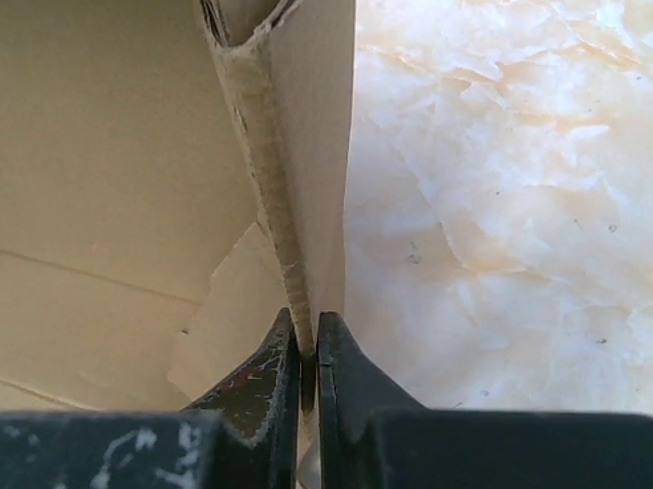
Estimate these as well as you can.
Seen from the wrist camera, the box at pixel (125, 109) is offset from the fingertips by 2.2 inches left.
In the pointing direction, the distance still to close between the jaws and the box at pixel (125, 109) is 2.1 inches.
